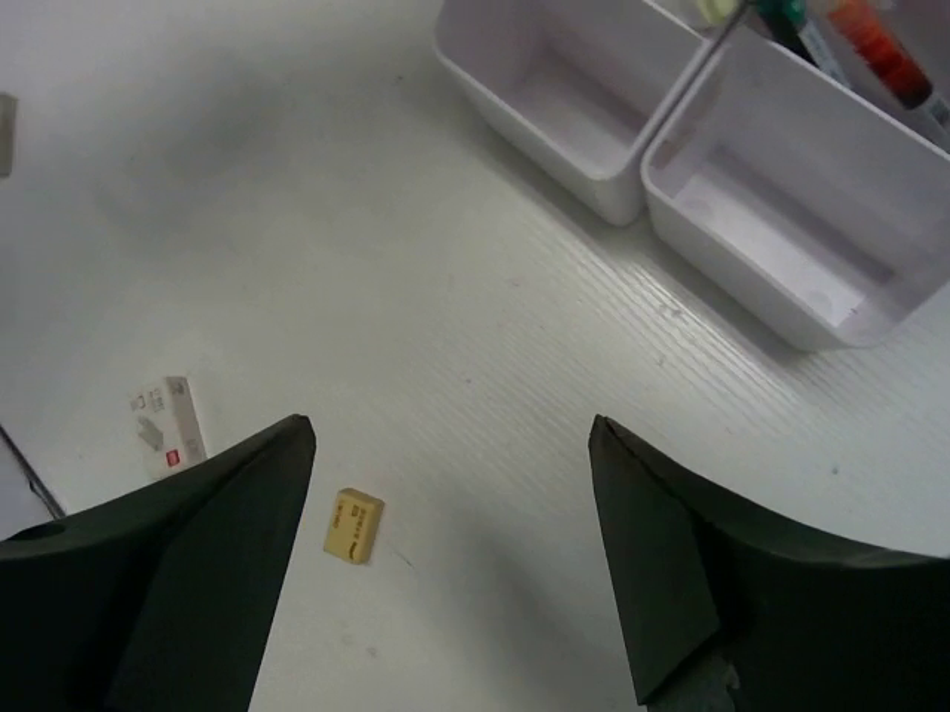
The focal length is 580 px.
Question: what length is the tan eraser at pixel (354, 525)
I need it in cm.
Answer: 3.5

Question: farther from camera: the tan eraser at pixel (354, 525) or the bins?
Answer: tan eraser

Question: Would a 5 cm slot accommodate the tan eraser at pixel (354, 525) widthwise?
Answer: Yes

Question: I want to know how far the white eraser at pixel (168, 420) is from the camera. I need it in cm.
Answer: 32.9

